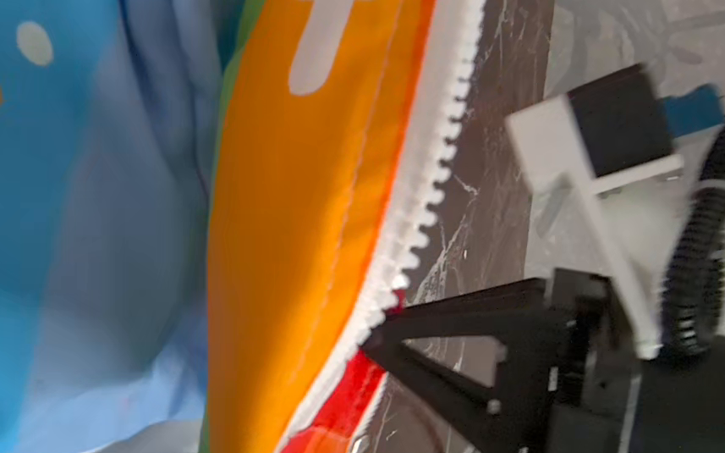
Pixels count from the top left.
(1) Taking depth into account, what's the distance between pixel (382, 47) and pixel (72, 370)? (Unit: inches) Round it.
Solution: approximately 4 inches
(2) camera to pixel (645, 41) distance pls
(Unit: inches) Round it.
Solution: approximately 26 inches
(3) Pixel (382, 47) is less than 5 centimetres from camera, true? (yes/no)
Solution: no
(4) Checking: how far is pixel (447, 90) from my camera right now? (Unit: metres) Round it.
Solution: approximately 0.14 metres
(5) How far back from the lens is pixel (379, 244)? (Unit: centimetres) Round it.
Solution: approximately 12 centimetres
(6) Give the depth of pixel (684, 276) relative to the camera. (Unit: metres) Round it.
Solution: approximately 0.21 metres
